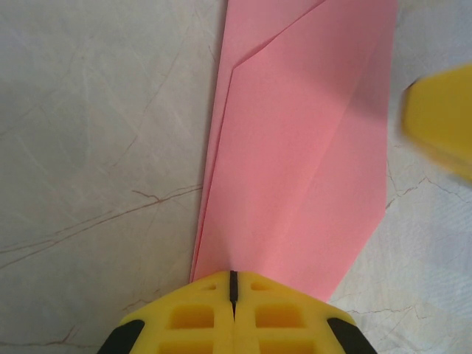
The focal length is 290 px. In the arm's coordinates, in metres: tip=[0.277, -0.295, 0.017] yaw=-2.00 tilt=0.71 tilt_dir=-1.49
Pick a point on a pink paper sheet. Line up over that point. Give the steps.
Pink paper sheet: at (293, 198)
Going straight down, the gripper lands at: (229, 284)
Gap right in the image ≈ 0.028 m
Gap up in the image ≈ 0.025 m
Image right, in the arm's axes = (cos(yaw), sin(yaw)) = (cos(-2.00), sin(-2.00)) = (-0.416, -0.909)
Image up, in the arm's axes = (-sin(yaw), cos(yaw)) = (0.909, -0.416)
Move = gap right × image right + gap up × image up = 0.028 × (-0.416, -0.909) + 0.025 × (0.909, -0.416) = (0.011, -0.036) m
New position = tip + move = (0.277, -0.295) + (0.011, -0.036) = (0.288, -0.331) m
Length of the move = √(0.011² + (-0.036)²) = 0.038 m
Lined up already (within 0.02 m)? 0.038 ≥ 0.02, so no
